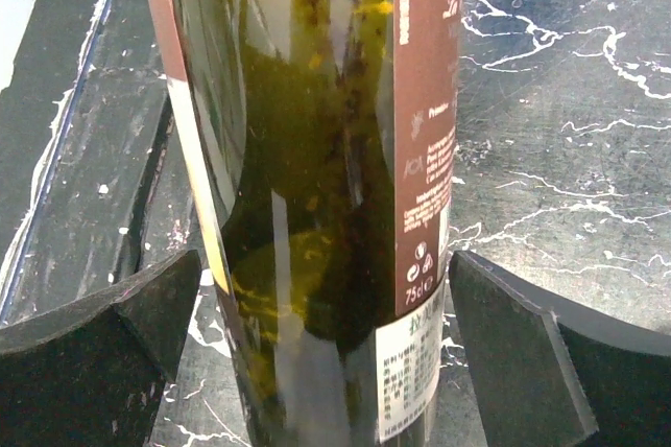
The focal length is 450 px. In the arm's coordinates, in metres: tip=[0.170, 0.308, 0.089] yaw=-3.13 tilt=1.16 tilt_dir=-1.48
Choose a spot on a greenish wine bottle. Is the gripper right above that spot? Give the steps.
Greenish wine bottle: pixel (311, 28)
Where the gripper would land: (323, 258)
Offset right in the picture ≈ 0.012 m, after correcting for the viewing angle (in raw pixels, the point is left of the landing spot)
Offset up in the picture ≈ 0.029 m
Picture right, in the arm's axes = (cos(yaw), sin(yaw)) = (cos(-3.13), sin(-3.13)) = (-1.000, -0.012)
Picture up, in the arm's axes = (-sin(yaw), cos(yaw)) = (0.012, -1.000)
Move = offset right × picture right + offset up × picture up = 0.012 × (-1.000, -0.012) + 0.029 × (0.012, -1.000) = (-0.012, -0.029) m
Target = tip + move = (0.170, 0.308) + (-0.012, -0.029) = (0.158, 0.279) m
Distance to move = √((-0.012)² + (-0.029)²) = 0.031 m
Lined up (within 0.02 m)? 0.031 ≥ 0.02, so no
